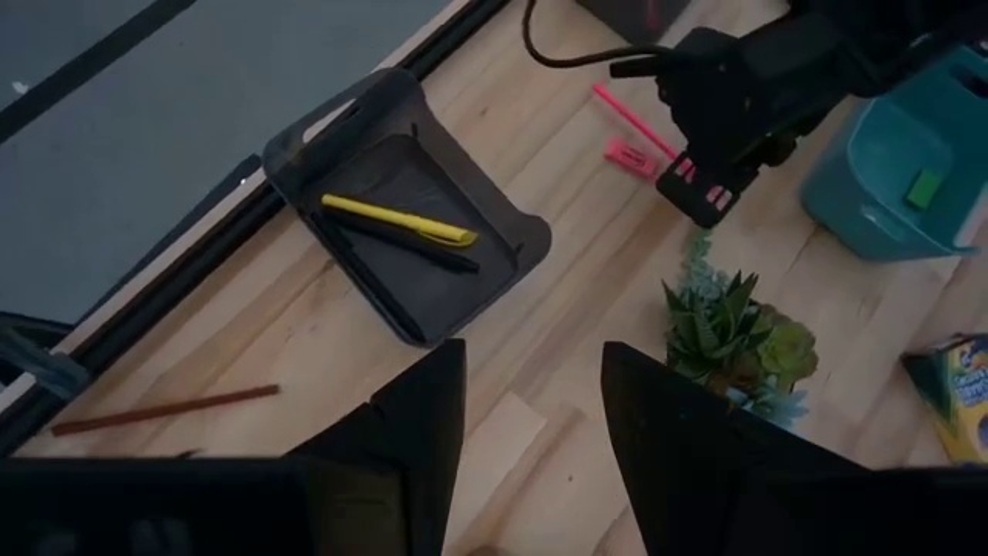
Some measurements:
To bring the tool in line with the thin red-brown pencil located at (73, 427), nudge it left.
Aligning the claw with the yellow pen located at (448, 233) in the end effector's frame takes 0.05 m left and 0.05 m down.
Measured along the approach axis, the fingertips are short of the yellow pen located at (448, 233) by 0.32 m.
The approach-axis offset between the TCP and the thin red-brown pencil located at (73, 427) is 0.22 m.
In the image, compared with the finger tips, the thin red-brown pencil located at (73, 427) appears lower.
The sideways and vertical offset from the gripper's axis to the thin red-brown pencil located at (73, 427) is 0.33 m left and 0.17 m down.
